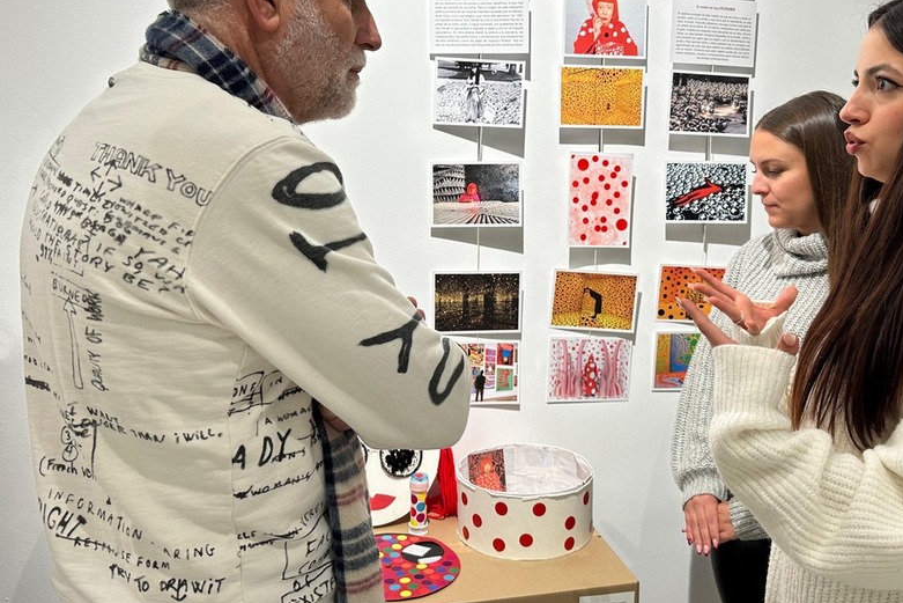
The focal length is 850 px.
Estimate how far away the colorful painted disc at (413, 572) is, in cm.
190.2
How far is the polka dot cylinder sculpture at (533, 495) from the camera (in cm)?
193.4
